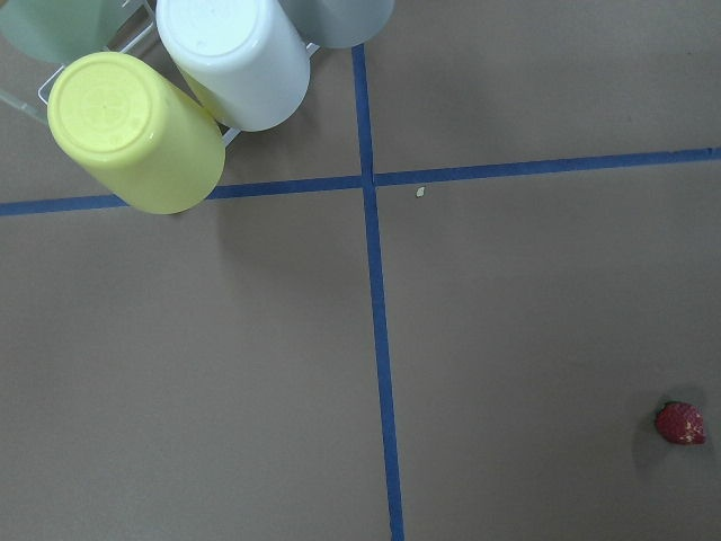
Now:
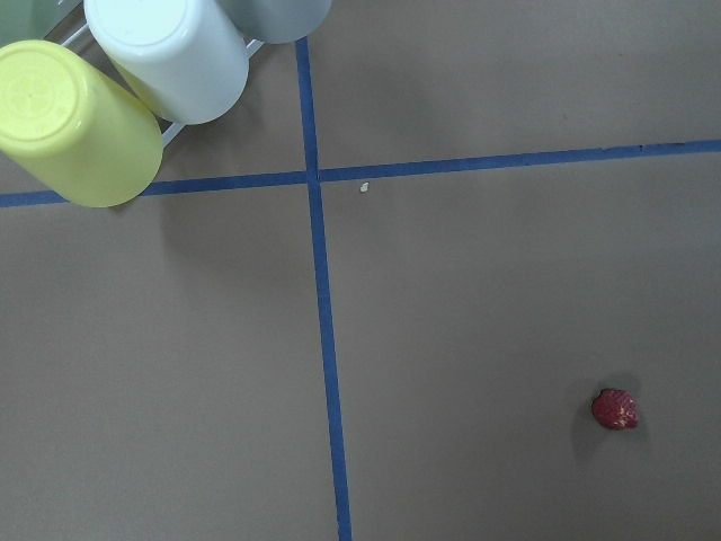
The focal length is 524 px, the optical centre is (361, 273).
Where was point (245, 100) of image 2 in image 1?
[302, 105]
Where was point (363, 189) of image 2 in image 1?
[419, 194]
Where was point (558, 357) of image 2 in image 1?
[619, 368]
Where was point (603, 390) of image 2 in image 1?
[667, 403]
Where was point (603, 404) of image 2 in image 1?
[668, 417]
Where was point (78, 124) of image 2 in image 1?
[150, 136]
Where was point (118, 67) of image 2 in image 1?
[186, 76]
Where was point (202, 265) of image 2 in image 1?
[257, 269]
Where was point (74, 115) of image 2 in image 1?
[147, 127]
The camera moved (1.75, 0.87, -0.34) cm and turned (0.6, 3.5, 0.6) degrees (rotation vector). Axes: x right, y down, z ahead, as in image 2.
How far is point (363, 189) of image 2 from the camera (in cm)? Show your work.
In image 1: (419, 194)
Lens distortion: small
With the camera's turn undone = (419, 194) rotated by (-0.6, -3.5, -0.6) degrees = (386, 200)
Disparity in x = 386 − 363 = 23 px
Pixels from centre = 386 − 361 = 25 px
Depth = (focal length × move right − pixels from centre × move ahead) / disparity = (524 × 1.75 − 25 × (-0.34)) / 23 = (917 − (-8.5)) / 23 = 925.5 / 23 = 40.2 cm
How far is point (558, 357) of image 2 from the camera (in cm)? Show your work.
In image 1: (619, 368)
Lens distortion: small
With the camera's turn undone = (619, 368) rotated by (-0.6, -3.5, -0.6) degrees = (582, 369)
Disparity in x = 582 − 558 = 24 px
Pixels from centre = 582 − 361 = 221 px
Depth = (focal length × move right − pixels from centre × move ahead) / disparity = (524 × 1.75 − 221 × (-0.34)) / 24 = (917 − (-75.14)) / 24 = 992.14 / 24 = 41.3 cm
